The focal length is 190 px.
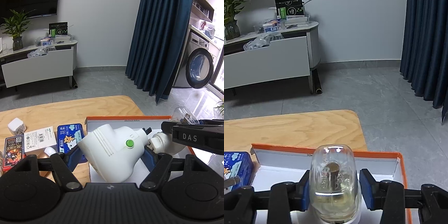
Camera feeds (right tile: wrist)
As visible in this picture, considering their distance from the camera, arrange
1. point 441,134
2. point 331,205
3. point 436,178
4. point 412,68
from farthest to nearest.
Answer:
point 412,68, point 441,134, point 436,178, point 331,205

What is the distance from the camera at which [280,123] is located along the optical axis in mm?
406

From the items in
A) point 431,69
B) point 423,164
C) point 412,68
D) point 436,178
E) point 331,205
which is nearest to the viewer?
point 331,205

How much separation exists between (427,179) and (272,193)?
790 mm

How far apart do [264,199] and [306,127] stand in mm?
311

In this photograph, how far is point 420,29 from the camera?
3.679 feet

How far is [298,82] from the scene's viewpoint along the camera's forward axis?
143.8cm

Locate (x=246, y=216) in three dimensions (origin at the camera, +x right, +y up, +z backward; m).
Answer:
(-0.037, -0.042, -0.064)

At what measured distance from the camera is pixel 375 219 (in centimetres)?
21.6

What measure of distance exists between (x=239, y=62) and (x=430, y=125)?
1131 millimetres

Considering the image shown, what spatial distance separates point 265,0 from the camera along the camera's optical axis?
1180 mm

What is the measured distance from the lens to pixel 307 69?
1074 mm

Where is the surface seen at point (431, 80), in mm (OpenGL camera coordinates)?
(596, 209, -1090)

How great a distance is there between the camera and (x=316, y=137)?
0.366 meters

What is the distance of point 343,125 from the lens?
394 mm

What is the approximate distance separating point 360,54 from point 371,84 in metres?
0.336

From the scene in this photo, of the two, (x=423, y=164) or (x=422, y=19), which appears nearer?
(x=423, y=164)

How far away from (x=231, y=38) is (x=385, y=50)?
121.2 centimetres

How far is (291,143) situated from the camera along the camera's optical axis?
354 millimetres

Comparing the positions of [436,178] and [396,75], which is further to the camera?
[396,75]

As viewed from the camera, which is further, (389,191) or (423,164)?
(423,164)

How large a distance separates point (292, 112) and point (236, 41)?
1.887 feet

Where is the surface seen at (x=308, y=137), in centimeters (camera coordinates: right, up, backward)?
(-5.4, -5.0, -36.7)
